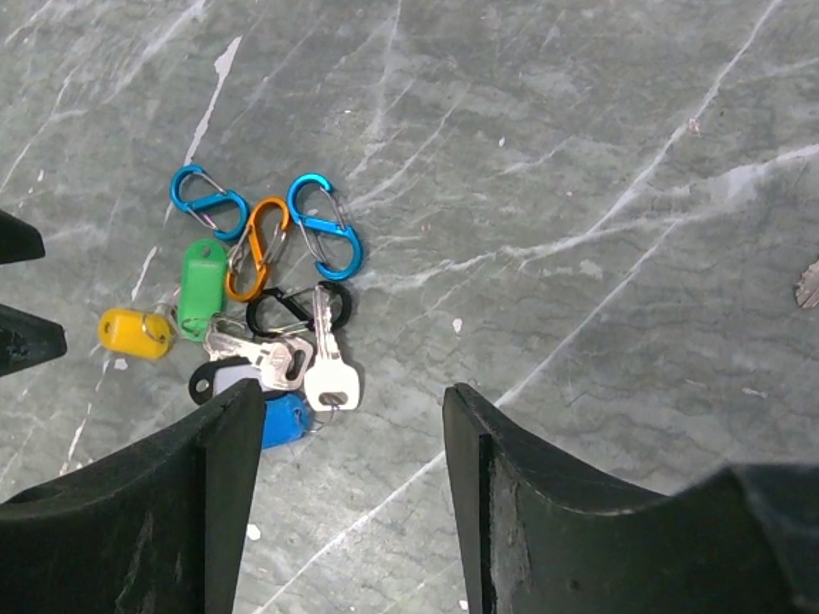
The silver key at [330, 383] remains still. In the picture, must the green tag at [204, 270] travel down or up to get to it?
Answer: Down
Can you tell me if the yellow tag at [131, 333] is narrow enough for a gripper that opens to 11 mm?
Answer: No
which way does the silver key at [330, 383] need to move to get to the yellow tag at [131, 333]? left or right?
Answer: Left
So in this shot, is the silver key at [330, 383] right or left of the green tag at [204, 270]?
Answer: Right
